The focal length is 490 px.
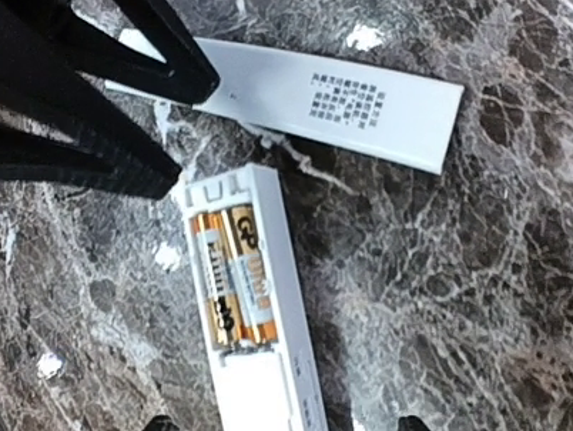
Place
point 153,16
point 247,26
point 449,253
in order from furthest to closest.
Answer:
point 247,26 > point 449,253 > point 153,16

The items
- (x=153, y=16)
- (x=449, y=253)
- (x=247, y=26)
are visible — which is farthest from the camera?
(x=247, y=26)

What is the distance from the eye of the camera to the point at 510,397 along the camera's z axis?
0.136 metres

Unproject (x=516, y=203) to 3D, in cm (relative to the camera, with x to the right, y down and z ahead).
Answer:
(7.0, -0.3, 13.8)

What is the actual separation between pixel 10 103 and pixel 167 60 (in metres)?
0.055

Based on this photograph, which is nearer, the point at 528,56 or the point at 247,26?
the point at 528,56

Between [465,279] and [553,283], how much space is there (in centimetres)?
2.8

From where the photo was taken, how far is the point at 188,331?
18.6 centimetres

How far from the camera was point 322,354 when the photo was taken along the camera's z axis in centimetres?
16.3

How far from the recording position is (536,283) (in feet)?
0.442

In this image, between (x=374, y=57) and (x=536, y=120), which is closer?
(x=536, y=120)

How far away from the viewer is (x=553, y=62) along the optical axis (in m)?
0.134

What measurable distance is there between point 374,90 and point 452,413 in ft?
0.353

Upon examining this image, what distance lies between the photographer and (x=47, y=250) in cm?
22.3

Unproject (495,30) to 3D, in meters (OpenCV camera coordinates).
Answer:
(0.068, -0.060, 0.142)

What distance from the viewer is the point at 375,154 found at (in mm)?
153

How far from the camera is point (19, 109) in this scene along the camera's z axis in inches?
3.79

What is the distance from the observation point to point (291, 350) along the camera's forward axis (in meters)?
0.147

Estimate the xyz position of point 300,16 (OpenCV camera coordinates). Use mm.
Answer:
(5, -73, 171)

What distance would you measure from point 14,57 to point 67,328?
0.531ft

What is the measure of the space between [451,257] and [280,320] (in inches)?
2.22

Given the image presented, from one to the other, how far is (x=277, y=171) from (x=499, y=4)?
0.095m

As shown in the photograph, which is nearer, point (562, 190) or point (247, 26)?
point (562, 190)
